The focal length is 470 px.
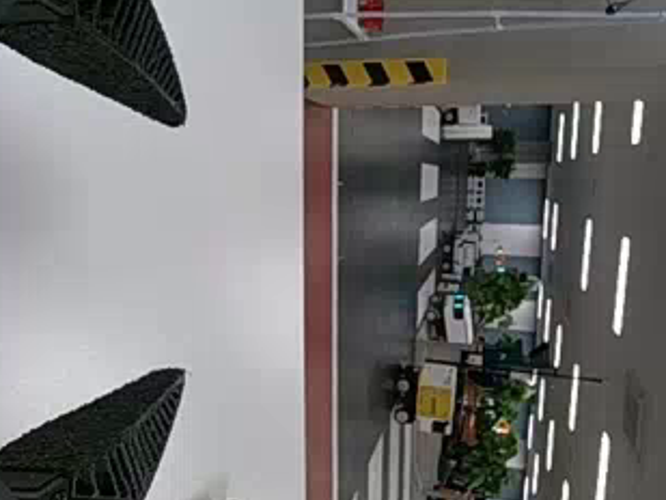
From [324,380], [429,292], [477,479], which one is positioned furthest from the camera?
[477,479]

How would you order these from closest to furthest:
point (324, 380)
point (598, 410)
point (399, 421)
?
point (324, 380), point (399, 421), point (598, 410)

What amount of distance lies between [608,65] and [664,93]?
65.6 centimetres

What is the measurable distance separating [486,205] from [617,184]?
5570 mm

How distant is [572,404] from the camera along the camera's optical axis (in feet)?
24.858

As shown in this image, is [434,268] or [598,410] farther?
[434,268]

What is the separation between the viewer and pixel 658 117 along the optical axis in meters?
4.645

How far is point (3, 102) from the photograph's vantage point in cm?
22.8

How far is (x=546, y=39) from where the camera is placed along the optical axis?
1.745m

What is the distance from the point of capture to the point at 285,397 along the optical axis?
53.9 centimetres

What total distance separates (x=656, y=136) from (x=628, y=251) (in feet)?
4.693

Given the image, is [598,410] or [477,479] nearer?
[598,410]

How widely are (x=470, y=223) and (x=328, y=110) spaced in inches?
377.44

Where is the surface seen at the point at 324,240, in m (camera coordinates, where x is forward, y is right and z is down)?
(3.079, -0.049, -0.063)

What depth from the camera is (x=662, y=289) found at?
430.3cm

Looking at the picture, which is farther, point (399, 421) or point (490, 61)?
point (399, 421)

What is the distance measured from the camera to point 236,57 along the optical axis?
1.327ft

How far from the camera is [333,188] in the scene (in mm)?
3156

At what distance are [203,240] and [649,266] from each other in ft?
18.214

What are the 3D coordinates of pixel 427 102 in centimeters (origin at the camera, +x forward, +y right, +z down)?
(252.2, 52.4, -81.2)

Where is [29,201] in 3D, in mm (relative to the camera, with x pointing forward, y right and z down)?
(243, -150, -24)

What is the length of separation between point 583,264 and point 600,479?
3.292 meters

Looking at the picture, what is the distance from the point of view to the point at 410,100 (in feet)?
8.140
